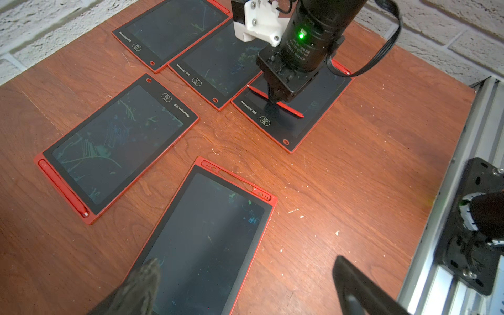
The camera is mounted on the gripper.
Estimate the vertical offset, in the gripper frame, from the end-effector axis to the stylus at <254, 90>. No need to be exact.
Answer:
5 cm up
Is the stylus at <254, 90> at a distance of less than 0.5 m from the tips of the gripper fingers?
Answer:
Yes
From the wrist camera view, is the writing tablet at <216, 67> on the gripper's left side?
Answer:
Yes
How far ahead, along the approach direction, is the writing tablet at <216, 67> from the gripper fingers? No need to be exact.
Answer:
32 cm
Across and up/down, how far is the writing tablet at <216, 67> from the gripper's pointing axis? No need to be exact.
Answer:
6 cm to the left, 9 cm up
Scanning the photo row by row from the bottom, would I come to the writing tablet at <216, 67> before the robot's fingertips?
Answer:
No
